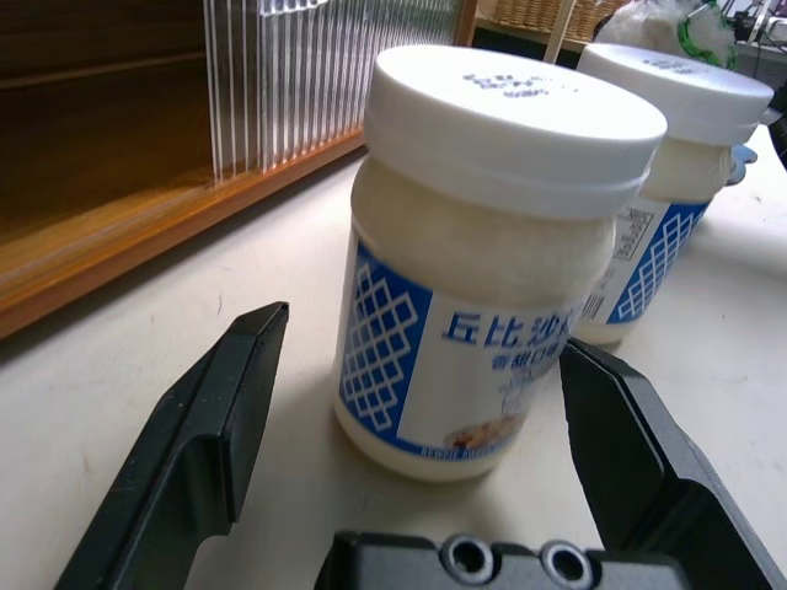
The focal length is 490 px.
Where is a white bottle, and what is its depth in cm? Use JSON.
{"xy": [490, 189], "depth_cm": 7.8}
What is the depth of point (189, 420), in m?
0.069
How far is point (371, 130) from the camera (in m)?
0.089
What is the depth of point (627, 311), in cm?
17.3
